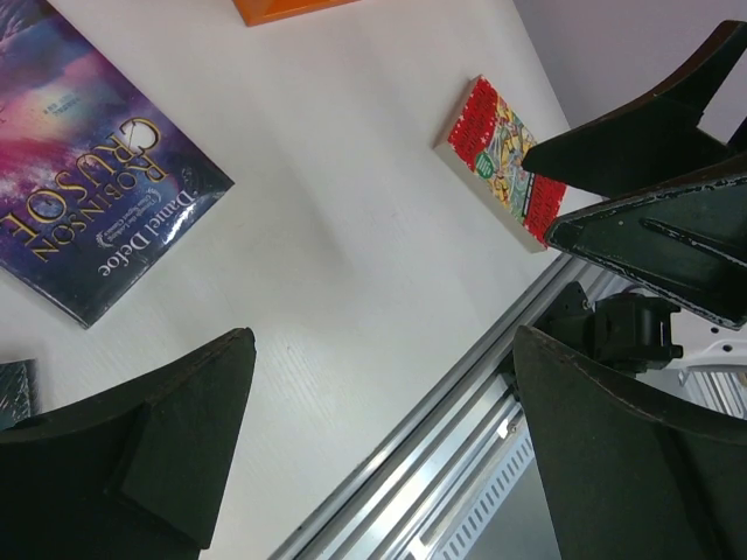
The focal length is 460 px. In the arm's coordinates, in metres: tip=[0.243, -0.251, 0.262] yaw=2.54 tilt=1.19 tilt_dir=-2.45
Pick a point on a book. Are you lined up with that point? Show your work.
Book: at (105, 183)
Where the gripper would land if it went straight down: (205, 366)
Offset right in the image ~ -0.083 m
Offset up in the image ~ 0.120 m
Image right, in the arm's axes = (cos(yaw), sin(yaw)) = (cos(2.54), sin(2.54)) = (-0.824, 0.566)
Image up, in the arm's axes = (-sin(yaw), cos(yaw)) = (-0.566, -0.824)
Move = offset right * image right + offset up * image up = -0.083 * (-0.824, 0.566) + 0.120 * (-0.566, -0.824) = (0.000, -0.146) m
Target = tip + move = (0.243, -0.251) + (0.000, -0.146) = (0.243, -0.397) m
Length of the move = sqrt(0.000**2 + (-0.146)**2) = 0.146 m
Lined up (within 0.02 m)? 0.146 >= 0.02, so no
